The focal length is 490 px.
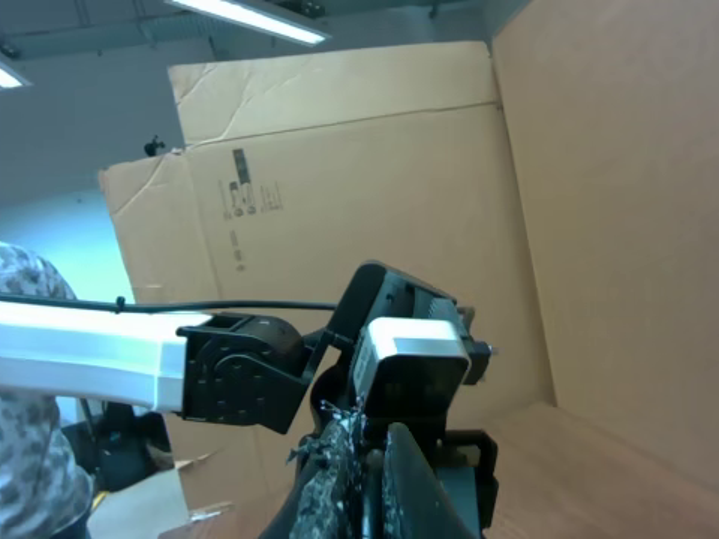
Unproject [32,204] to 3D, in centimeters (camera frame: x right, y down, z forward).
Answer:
(-203.8, -40.7, 309.6)

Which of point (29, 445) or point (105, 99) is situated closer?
point (29, 445)

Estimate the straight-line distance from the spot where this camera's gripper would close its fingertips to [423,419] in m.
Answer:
0.139

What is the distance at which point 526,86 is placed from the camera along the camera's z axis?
83.2 cm

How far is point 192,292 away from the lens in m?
0.908

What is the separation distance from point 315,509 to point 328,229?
910mm

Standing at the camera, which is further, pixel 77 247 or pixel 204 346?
pixel 77 247

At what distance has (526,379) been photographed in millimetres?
1046

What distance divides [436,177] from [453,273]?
20.2 centimetres

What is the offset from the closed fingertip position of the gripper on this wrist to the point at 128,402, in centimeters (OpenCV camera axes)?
(-14.7, 4.7, 21.0)

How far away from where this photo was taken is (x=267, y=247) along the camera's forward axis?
3.086ft

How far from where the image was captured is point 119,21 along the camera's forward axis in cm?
302.2

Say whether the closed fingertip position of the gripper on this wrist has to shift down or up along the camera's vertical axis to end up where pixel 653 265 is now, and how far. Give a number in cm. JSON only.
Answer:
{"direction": "up", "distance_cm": 4.0}

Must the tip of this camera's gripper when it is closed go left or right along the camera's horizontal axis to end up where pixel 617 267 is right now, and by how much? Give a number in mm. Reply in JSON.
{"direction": "right", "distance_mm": 385}

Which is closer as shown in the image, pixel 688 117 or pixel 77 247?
pixel 688 117

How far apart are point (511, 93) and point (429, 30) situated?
2.952 m

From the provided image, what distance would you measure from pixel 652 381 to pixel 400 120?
65.3 centimetres

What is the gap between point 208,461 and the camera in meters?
0.951

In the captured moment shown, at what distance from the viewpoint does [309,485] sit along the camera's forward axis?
68 millimetres

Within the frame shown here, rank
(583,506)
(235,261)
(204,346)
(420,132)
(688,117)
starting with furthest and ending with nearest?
(420,132)
(235,261)
(583,506)
(688,117)
(204,346)

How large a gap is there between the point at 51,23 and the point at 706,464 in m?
3.678

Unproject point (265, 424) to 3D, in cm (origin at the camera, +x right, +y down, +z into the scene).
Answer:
(-5.6, 9.4, 29.6)

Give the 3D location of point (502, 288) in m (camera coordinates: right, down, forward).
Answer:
(0.306, 0.040, 1.027)

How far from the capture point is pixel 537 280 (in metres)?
0.943

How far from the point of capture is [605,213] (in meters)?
0.712

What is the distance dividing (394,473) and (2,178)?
377.2cm

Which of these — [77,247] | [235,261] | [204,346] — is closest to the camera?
[204,346]
